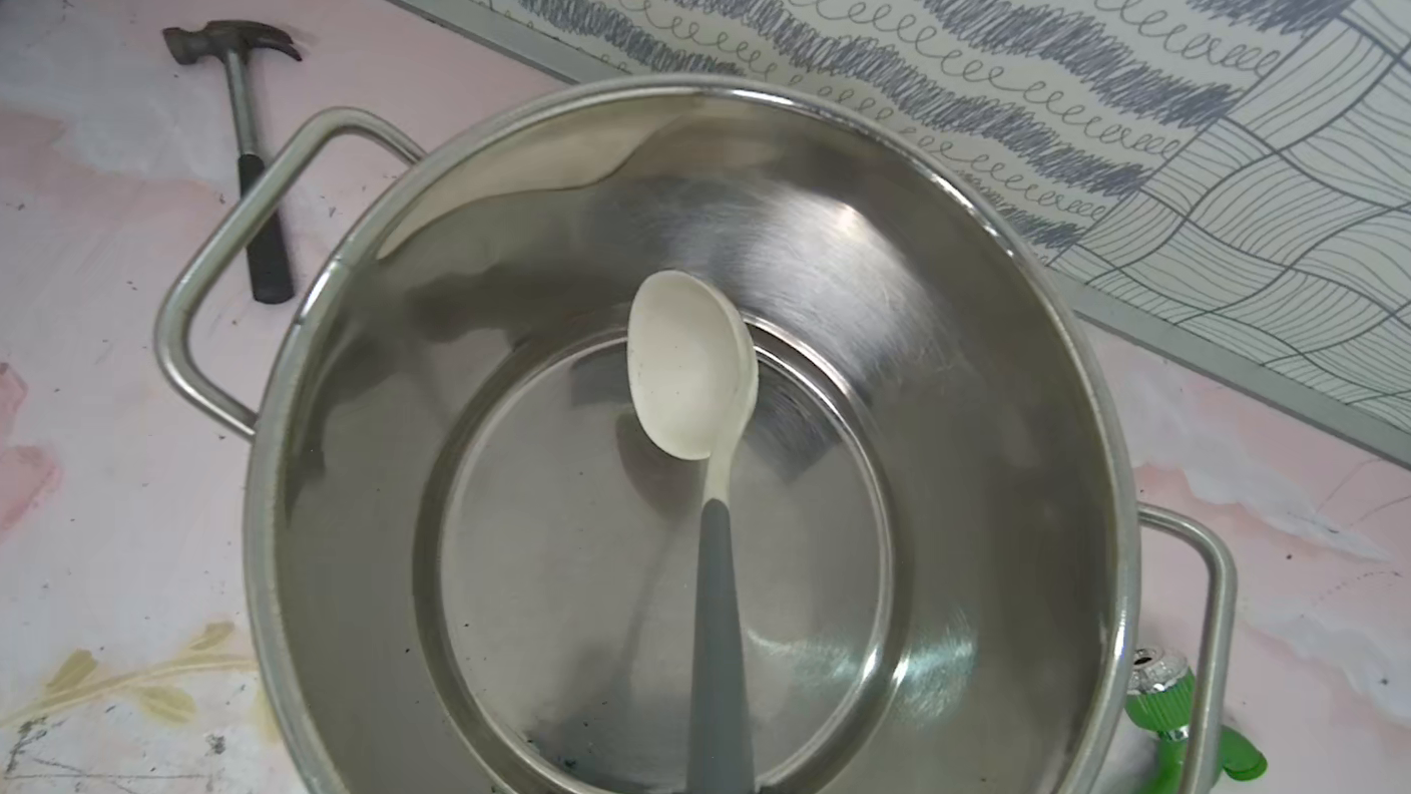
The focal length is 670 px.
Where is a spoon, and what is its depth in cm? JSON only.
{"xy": [693, 361], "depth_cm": 29.3}
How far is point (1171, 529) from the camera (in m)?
0.223
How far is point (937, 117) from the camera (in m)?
0.398
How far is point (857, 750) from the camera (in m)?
0.332
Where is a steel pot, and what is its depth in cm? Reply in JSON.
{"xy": [466, 511], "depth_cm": 34.4}
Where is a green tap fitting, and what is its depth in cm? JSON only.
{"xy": [1160, 674], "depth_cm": 34.7}
